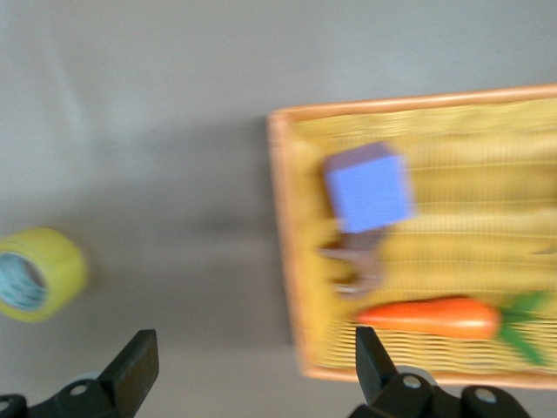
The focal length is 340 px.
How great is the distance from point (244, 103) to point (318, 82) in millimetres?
79

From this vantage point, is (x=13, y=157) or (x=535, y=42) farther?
(x=13, y=157)

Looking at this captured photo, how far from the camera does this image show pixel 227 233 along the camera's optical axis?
39.3cm

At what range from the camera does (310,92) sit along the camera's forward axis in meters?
0.34

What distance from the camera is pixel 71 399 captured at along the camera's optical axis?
0.321 ft

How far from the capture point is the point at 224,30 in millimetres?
336

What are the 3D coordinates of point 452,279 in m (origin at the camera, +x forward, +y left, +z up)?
(0.373, -0.191, -0.078)

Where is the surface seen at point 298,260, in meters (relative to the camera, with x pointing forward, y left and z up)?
(0.335, -0.018, -0.050)

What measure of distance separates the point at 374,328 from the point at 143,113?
35.5 cm

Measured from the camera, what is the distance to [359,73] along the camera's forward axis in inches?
12.96

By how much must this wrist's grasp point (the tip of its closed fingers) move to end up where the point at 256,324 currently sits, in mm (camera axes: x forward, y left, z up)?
(254, 19, -82)

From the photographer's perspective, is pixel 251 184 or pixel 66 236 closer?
pixel 251 184

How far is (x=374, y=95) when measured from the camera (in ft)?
1.10

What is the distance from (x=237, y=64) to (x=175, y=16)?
0.08 m

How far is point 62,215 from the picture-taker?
0.42 metres

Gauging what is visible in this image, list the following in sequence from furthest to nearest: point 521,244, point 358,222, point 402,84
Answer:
point 521,244 → point 402,84 → point 358,222

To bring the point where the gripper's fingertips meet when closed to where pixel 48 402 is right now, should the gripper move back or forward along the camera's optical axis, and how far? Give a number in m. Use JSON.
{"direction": "back", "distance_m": 0.060}

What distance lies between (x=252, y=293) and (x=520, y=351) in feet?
0.96

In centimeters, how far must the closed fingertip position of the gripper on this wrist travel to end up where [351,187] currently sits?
16.3

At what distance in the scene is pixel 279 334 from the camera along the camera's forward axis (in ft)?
1.37

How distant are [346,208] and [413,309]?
162 mm

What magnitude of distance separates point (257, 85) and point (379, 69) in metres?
0.12

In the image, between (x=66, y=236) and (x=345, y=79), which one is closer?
(x=345, y=79)

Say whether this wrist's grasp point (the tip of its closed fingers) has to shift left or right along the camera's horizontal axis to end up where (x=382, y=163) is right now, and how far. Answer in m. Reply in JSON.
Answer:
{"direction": "right", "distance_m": 0.094}

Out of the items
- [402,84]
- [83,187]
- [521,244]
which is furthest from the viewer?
[83,187]

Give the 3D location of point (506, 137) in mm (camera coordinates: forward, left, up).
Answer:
(325, -220, 71)

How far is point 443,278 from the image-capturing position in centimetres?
37.4
